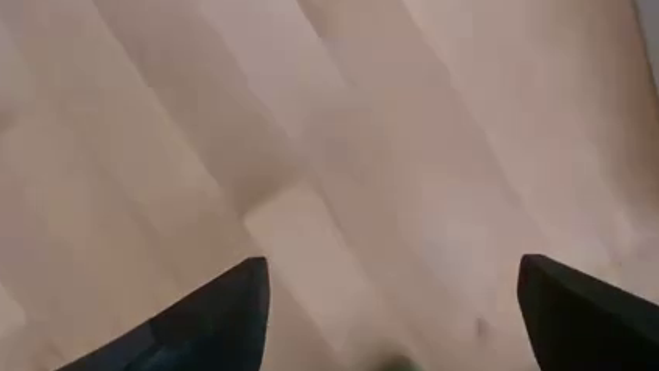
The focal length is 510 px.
Q1. Say whether the surface at x=36, y=257 is located less than 200 millimeters from the camera that shot this. Answer in JSON.
A1. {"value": false}

Q2. Say whether the surface at x=84, y=147 is located less than 500 millimeters from the camera that shot this. Answer in JSON.
A2. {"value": true}

Q3. Say whether the surface at x=41, y=77 is located less than 680 millimeters from the camera that shot this. Answer in JSON.
A3. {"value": true}

Q4. Say whether the surface at x=106, y=2 is located less than 200 millimeters from the camera that shot this. Answer in JSON.
A4. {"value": false}

Q5. Say whether the surface at x=39, y=256 is located less than 200 millimeters from the camera that shot this. Answer in JSON.
A5. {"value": false}

Q6. Say whether the surface at x=136, y=164 is located less than 100 millimeters from the camera that shot this. Answer in JSON.
A6. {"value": false}

